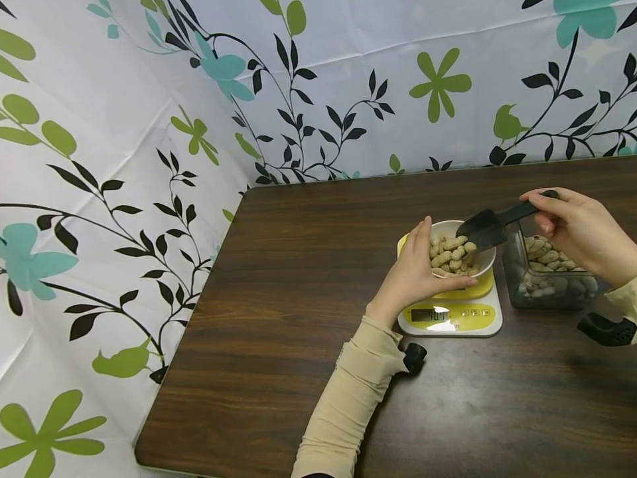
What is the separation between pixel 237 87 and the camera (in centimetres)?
59.4

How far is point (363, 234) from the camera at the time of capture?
62.6cm

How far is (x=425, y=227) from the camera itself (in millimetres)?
438

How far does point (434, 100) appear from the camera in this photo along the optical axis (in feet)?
1.805

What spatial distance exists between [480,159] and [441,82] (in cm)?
20.4

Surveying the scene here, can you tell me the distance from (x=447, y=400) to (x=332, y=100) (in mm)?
555

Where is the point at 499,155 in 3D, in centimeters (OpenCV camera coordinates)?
(37.3, -19.1, 62.3)

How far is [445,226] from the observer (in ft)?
1.595

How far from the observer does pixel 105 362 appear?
1.598ft

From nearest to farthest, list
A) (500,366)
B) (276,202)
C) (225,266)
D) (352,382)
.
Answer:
(352,382), (500,366), (225,266), (276,202)

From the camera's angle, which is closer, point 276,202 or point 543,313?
point 543,313

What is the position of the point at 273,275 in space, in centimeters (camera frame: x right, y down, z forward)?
(-8.3, 7.7, 62.2)

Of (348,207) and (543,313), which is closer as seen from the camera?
(543,313)

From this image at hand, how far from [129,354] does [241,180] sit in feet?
1.514

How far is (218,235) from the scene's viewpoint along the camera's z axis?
0.708 m

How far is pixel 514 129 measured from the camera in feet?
1.863

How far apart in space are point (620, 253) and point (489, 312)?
198 millimetres

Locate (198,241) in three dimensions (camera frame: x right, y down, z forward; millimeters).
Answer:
(-231, 6, 655)

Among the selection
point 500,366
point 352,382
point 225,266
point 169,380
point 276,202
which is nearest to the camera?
point 352,382

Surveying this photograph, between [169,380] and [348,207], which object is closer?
[169,380]

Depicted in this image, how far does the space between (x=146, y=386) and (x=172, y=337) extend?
85mm

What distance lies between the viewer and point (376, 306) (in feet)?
1.309

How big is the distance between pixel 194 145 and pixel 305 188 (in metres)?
0.251
